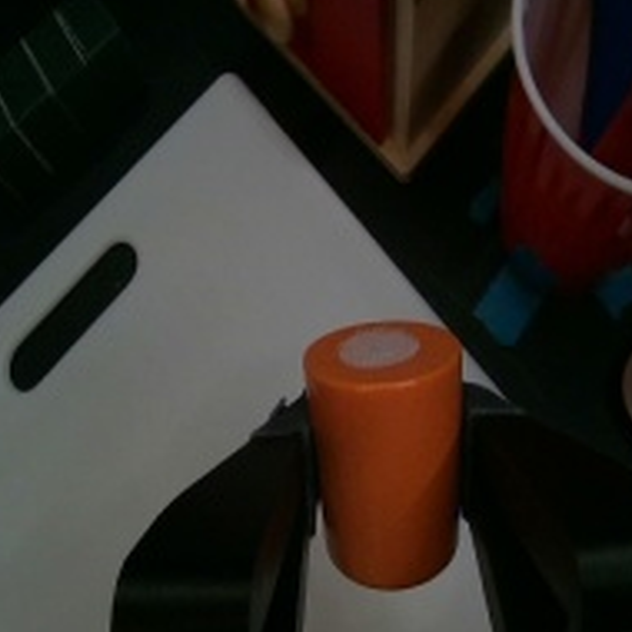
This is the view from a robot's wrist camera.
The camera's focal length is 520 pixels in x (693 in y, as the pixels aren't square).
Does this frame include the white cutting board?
Yep
